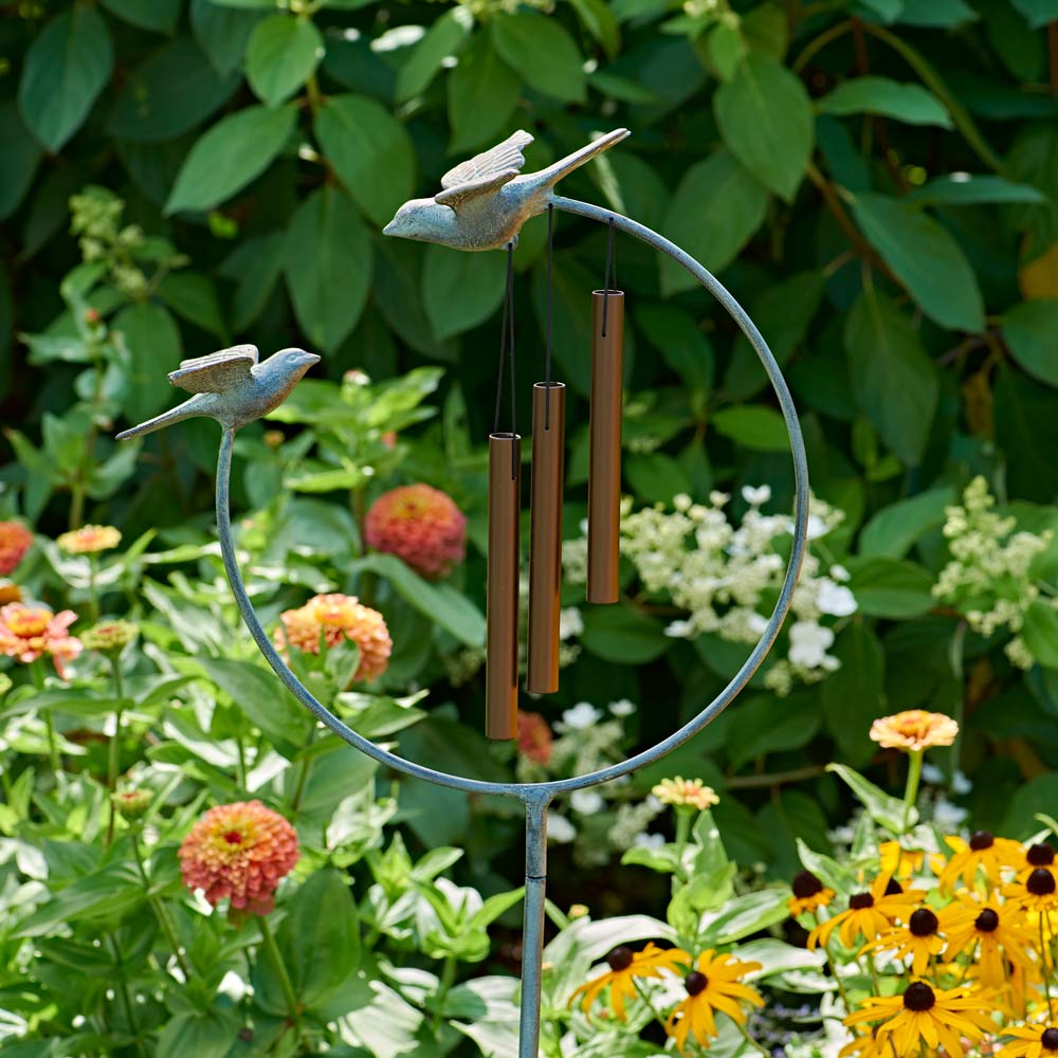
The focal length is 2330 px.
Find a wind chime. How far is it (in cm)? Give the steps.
Pixel: (549, 497)
Edge pixels: (511, 734), (613, 226)
Size in pixels = √((613 − 511)² + (734 − 226)²) = 518 px
Actual size ≈ 27.4 cm
Depth = focal length × actual size ÷ size in pixels = 2330 × 27.4 ÷ 518 = 123.2 cm
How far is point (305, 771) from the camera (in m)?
1.494
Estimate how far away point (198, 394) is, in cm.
125.7
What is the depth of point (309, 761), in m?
1.500
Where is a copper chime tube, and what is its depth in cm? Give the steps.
Pixel: (604, 444)
Edge pixels: (602, 601), (610, 290)
Size in pixels = √((610 − 602)² + (601 − 290)²) = 311 px
Actual size ≈ 16.4 cm
Depth = focal length × actual size ÷ size in pixels = 2330 × 16.4 ÷ 311 = 122.9 cm
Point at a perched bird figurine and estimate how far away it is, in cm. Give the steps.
Pixel: (490, 197)
Edge pixels: (382, 233), (627, 133)
Size in pixels = √((627 − 382)² + (233 − 133)²) = 265 px
Actual size ≈ 13.5 cm
Depth = focal length × actual size ÷ size in pixels = 2330 × 13.5 ÷ 265 = 118.7 cm
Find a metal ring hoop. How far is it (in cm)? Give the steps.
Pixel: (678, 736)
Edge pixels: (335, 732), (788, 394)
Size in pixels = √((788 − 335)² + (732 − 394)²) = 565 px
Actual size ≈ 29.7 cm
Depth = focal length × actual size ÷ size in pixels = 2330 × 29.7 ÷ 565 = 122.5 cm
